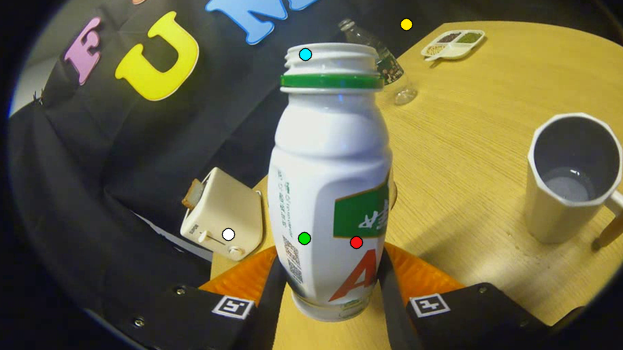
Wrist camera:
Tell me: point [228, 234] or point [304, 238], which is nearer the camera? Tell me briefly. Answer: Point [304, 238], I think.
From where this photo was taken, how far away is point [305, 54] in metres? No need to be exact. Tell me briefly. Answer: About 0.07 metres.
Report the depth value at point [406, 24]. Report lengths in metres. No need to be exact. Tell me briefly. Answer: Roughly 0.59 metres from the viewpoint.
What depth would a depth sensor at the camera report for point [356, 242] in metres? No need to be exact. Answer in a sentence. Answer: It's about 0.09 metres away.
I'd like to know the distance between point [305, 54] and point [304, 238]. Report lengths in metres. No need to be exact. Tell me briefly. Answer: Around 0.08 metres.
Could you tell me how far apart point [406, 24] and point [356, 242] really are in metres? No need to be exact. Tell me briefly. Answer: About 0.90 metres apart.
